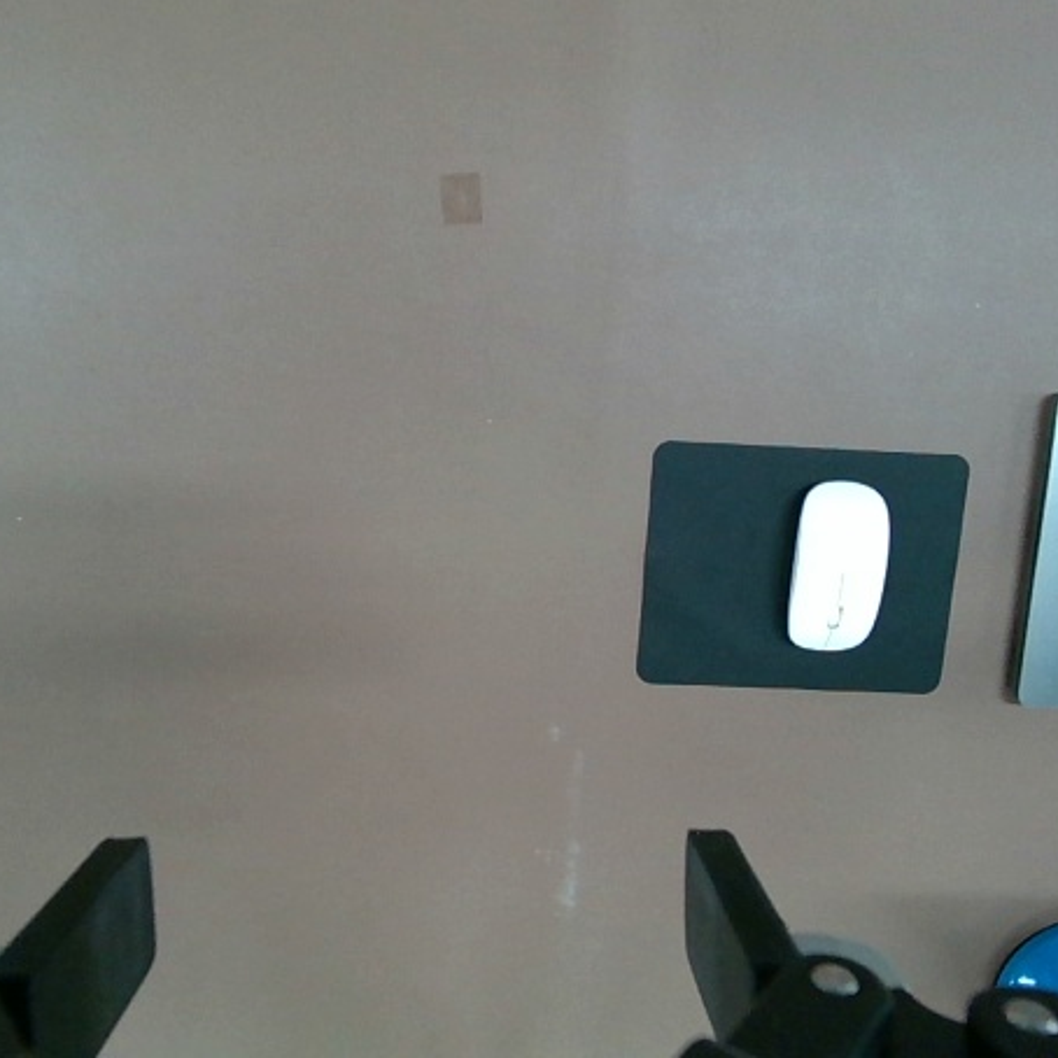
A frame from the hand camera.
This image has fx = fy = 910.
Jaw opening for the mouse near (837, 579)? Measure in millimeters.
59 mm
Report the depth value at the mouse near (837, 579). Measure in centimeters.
57 cm
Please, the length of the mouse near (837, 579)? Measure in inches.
4 in
